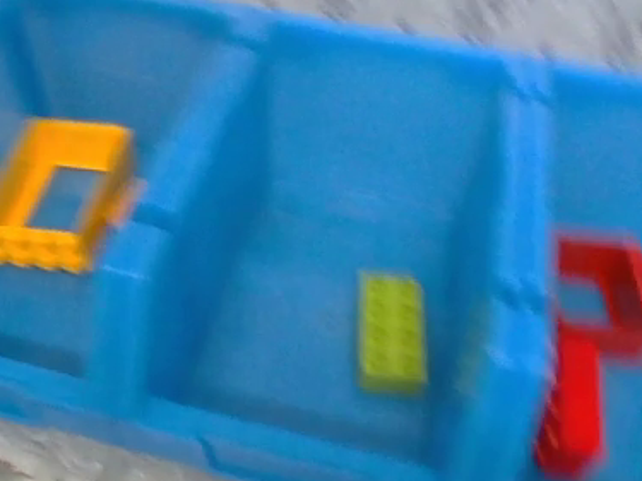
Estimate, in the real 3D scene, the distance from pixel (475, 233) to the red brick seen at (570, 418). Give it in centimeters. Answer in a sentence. The Euclidean distance from pixel (475, 233) to the red brick seen at (570, 418) measures 10.1 centimeters.
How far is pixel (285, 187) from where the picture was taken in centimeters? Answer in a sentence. Pixel (285, 187) is at a depth of 44.5 centimeters.
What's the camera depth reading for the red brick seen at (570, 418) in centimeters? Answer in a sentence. From the viewpoint of this photo, the red brick seen at (570, 418) is 31.7 centimeters away.
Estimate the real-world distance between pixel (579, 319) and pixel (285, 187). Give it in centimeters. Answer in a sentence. As the crow flies, pixel (579, 319) to pixel (285, 187) is 19.7 centimeters.
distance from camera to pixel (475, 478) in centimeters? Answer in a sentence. Along the camera's viewing axis, pixel (475, 478) is 25.7 centimeters out.
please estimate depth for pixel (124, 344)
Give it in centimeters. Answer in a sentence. Pixel (124, 344) appears at a camera distance of 26.1 centimeters.
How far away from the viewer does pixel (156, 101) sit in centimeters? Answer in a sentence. Pixel (156, 101) appears at a camera distance of 43.1 centimeters.
